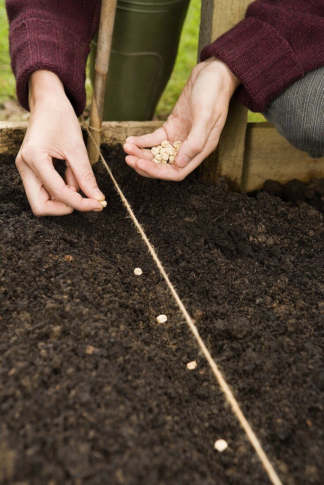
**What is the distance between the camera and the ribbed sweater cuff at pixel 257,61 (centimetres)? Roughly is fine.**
71 cm.

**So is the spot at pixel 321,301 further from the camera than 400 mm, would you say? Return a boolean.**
True

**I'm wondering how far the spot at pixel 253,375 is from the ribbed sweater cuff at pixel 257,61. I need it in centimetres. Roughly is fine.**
I get 38 cm.

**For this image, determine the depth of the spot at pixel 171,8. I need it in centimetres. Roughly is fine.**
Estimated at 92 cm.

